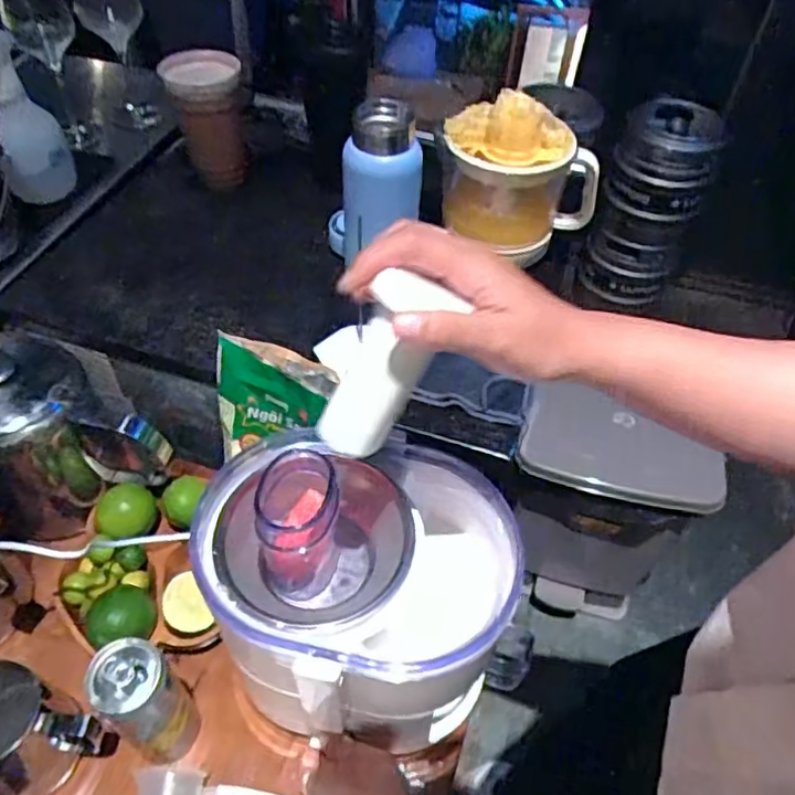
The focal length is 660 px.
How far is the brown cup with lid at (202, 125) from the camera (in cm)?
82.6
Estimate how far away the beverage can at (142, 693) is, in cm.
53.1
